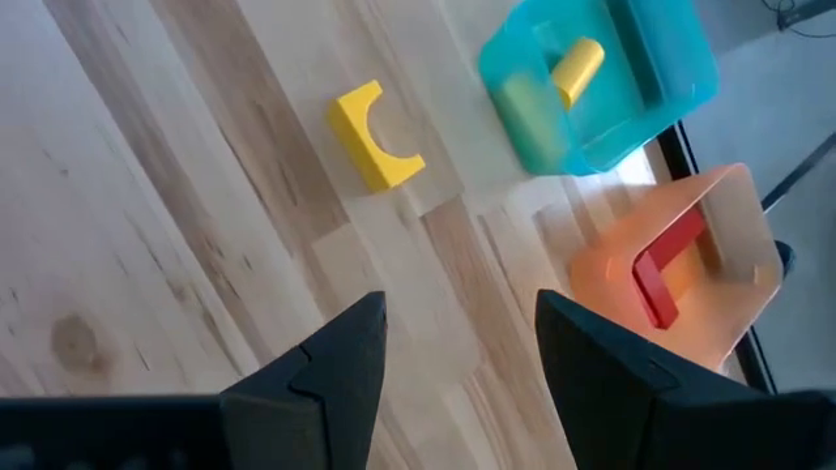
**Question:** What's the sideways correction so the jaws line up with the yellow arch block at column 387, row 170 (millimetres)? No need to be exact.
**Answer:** Left by 35 millimetres

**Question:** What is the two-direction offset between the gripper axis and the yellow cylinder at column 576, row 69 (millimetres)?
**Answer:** Right by 106 millimetres; up by 62 millimetres

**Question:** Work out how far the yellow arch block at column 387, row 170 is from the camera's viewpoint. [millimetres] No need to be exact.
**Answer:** 254 millimetres

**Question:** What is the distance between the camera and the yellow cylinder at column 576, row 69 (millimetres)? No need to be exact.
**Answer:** 331 millimetres

